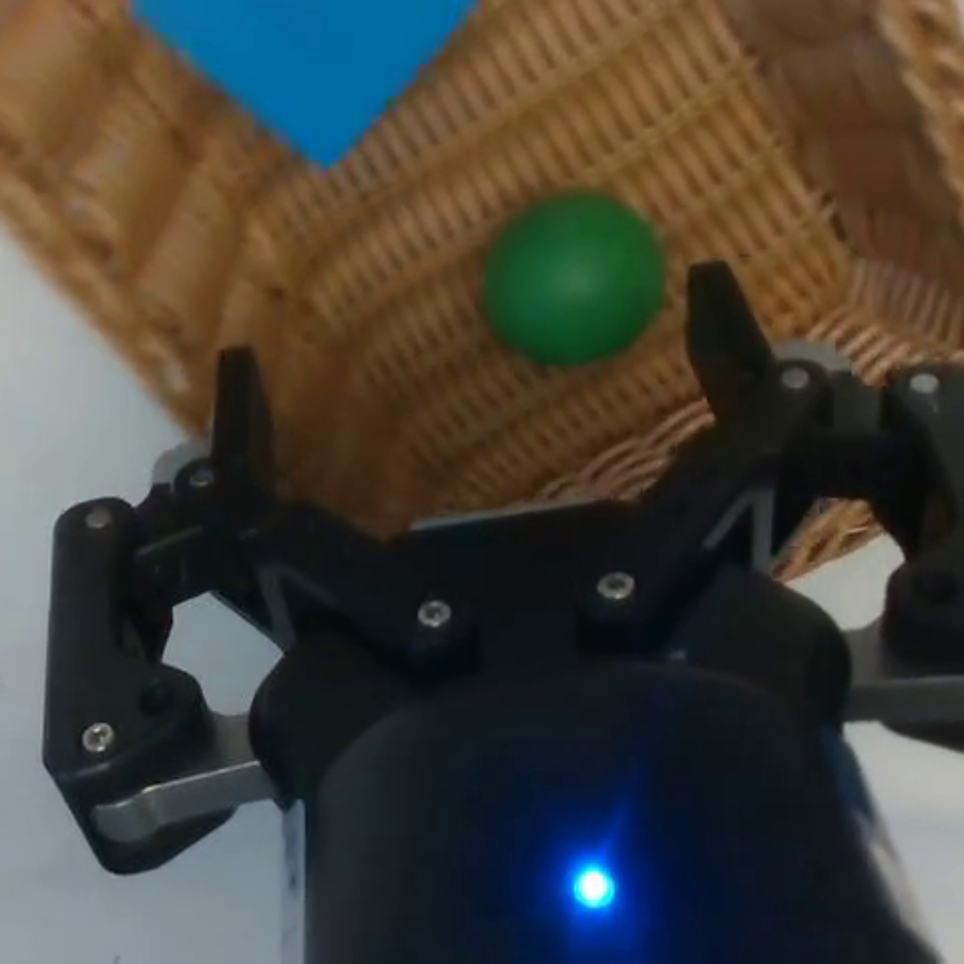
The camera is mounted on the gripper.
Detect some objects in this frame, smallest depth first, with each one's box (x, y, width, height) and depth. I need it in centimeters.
1. blue block: [135, 0, 339, 165]; 24.2 cm
2. green ball: [486, 191, 179, 175]; 28.6 cm

